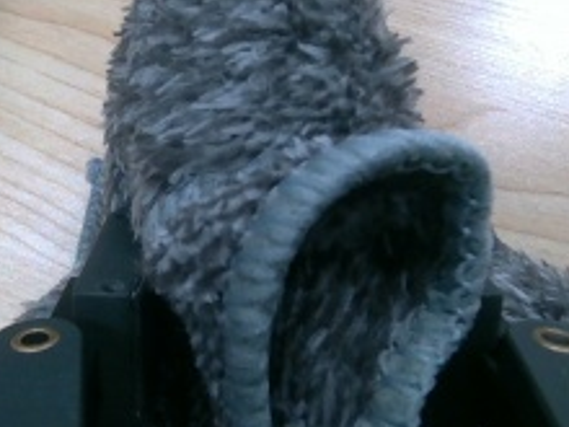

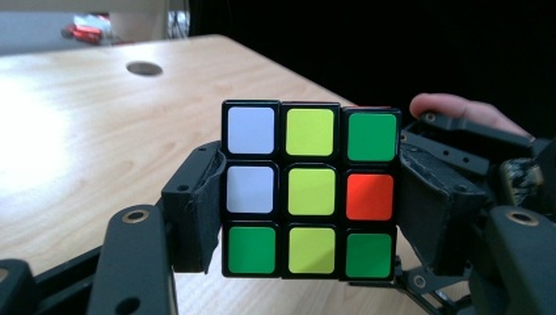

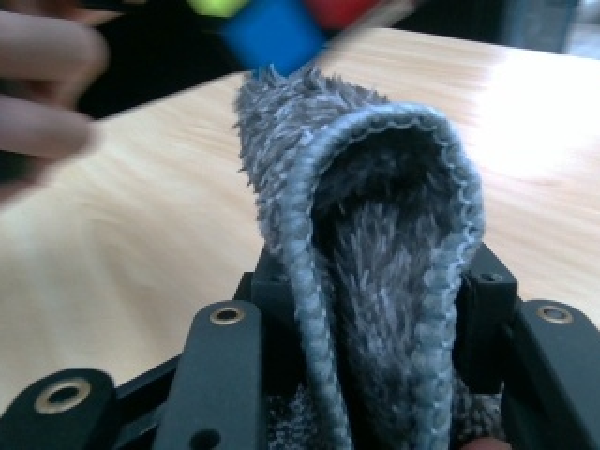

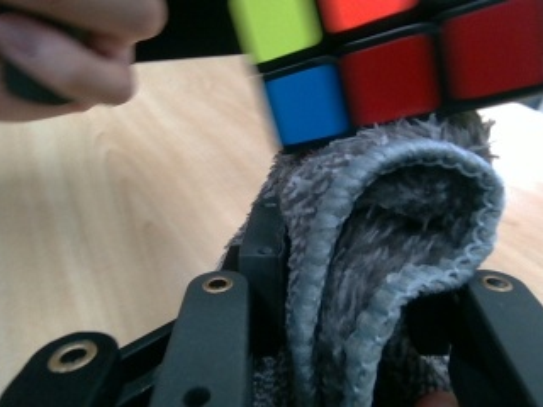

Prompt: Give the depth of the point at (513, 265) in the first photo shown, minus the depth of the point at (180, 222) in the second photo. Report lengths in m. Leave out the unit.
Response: 0.028

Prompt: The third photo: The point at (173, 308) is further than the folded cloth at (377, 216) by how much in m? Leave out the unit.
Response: 0.132

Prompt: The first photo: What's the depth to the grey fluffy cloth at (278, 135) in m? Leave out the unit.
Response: 0.074

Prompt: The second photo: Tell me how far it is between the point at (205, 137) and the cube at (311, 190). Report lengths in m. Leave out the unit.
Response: 0.260

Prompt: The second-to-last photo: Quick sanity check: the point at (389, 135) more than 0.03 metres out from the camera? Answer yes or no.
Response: yes

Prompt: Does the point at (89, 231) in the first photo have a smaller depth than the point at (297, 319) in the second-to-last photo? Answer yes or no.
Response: no

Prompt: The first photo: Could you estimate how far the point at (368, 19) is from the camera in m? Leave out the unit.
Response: 0.083

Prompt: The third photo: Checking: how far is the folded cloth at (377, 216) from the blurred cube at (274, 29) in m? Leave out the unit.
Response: 0.086

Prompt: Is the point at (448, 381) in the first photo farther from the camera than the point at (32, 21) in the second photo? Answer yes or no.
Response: no

